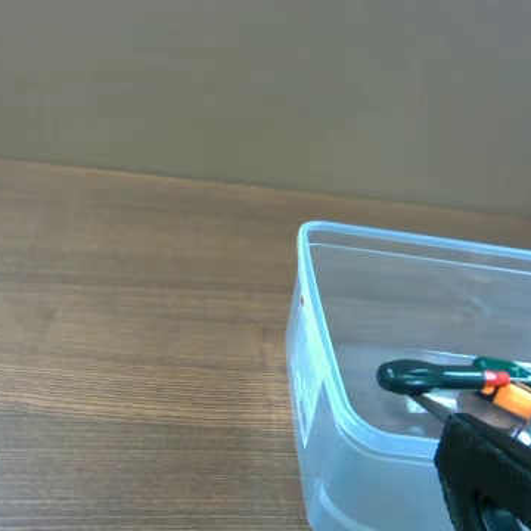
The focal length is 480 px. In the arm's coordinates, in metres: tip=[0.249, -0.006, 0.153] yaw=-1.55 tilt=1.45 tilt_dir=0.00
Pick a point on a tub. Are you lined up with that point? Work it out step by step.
Tub: at (311, 354)
Where the gripper would land if it went straight down: below the picture
Offset right in the picture ≈ 0.064 m
Offset up in the picture ≈ 0.123 m
Picture right, in the arm's axes = (cos(yaw), sin(yaw)) = (cos(-1.55), sin(-1.55)) = (0.021, -1.000)
Picture up, in the arm's axes = (-sin(yaw), cos(yaw)) = (1.000, 0.021)
Move = offset right × picture right + offset up × picture up = 0.064 × (0.021, -1.000) + 0.123 × (1.000, 0.021) = (0.124, -0.061) m
New position = tip + move = (0.249, -0.006) + (0.124, -0.061) = (0.373, -0.067) m
Length of the move = √(0.124² + (-0.061)²) = 0.138 m
Lined up (within 0.02 m)? 0.138 ≥ 0.02, so no
